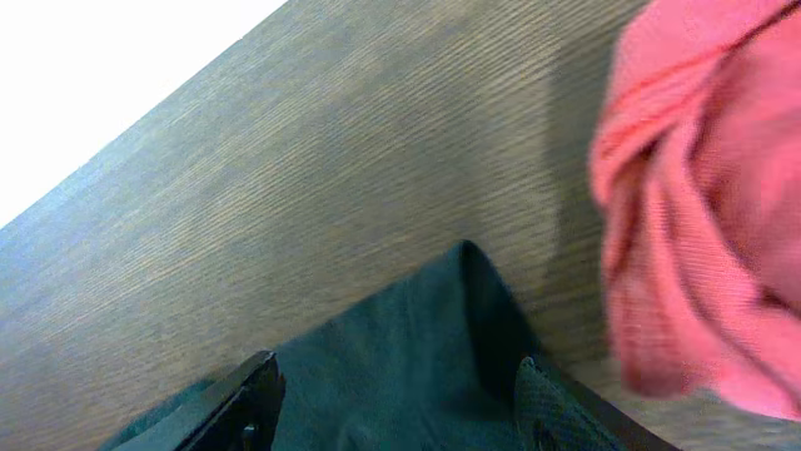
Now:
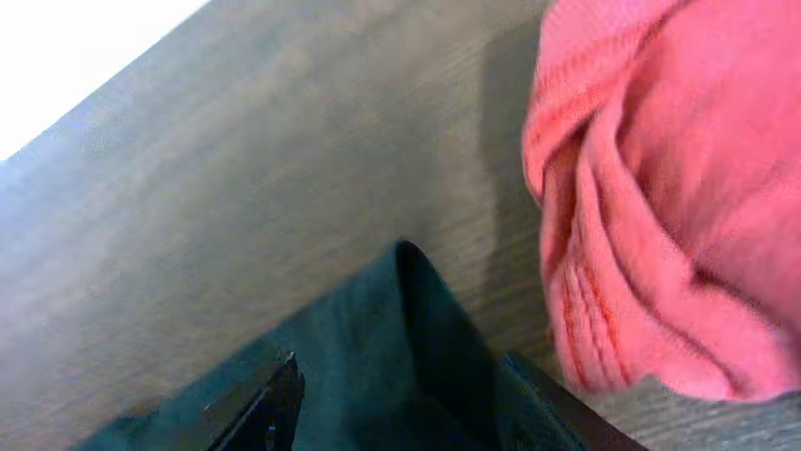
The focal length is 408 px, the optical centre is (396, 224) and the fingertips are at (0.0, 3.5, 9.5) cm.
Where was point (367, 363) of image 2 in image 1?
[428, 353]
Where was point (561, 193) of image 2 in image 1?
[627, 207]
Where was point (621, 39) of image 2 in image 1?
[696, 62]
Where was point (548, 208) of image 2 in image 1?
[613, 220]
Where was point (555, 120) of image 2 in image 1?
[625, 137]
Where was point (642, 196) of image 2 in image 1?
[712, 216]
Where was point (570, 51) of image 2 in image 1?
[645, 72]
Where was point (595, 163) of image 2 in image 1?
[663, 181]
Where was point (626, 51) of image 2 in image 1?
[702, 73]
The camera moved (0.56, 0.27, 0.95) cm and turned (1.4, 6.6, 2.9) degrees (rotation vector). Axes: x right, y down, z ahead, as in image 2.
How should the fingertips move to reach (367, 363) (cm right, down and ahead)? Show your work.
Same point in image 1: (428, 353)
Lens distortion: small
Corrected for the turn = (428, 353) rotated by (-1.4, -6.6, -2.9) degrees = (388, 363)
Disparity in x = 388 − 367 = 21 px
Pixels from centre = 388 − 396 = -8 px
Depth = (focal length × move right − pixels from centre × move ahead) / disparity = (408 × 0.56 − (-8) × 0.95) / 21 = (228.48 − (-7.6)) / 21 = 236.08 / 21 = 11.2 cm
Right of the camera = (x − centre x) × depth / focal length = (367 − 396) × 11.2 / 408 = -0.8 cm
Down from the camera = (y − centre y) × depth / focal length = (363 − 224) × 11.2 / 408 = 3.8 cm
Offset = (right, down, depth) − fingertips = (-0.8, 3.8, 11.2) − (0.0, 3.5, 9.5) = (-0.8, 0.3, 1.7) cm
Is that point where the fingertips would close? maybe
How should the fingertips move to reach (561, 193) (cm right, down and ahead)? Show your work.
Same point in image 1: (627, 207)
Lens distortion: small, but the point shifts too little to triangulate reliably
Depth by eye ≈ 9.1 cm
Right of the camera = (x − centre x) × depth / focal length = (561 − 396) × 9.1 / 408 = 3.7 cm
Down from the camera = (y − centre y) × depth / focal length = (193 − 224) × 9.1 / 408 = -0.7 cm
Offset = (right, down, depth) − fingertips = (3.7, -0.7, 9.1) − (0.0, 3.5, 9.5) = (3.7, -4.2, -0.4) cm
Is that point where the fingertips would close? no
